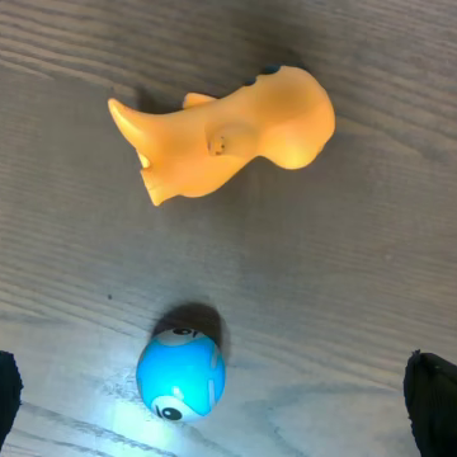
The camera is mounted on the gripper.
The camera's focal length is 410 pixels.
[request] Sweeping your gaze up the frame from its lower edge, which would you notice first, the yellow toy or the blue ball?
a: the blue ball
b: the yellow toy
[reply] a
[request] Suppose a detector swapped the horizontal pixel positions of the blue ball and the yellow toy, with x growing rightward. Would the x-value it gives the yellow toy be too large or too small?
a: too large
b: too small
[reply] b
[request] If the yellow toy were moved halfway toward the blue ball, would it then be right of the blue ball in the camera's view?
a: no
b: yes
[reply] b
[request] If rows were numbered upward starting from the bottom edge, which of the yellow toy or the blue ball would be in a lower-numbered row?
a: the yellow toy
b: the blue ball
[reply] b
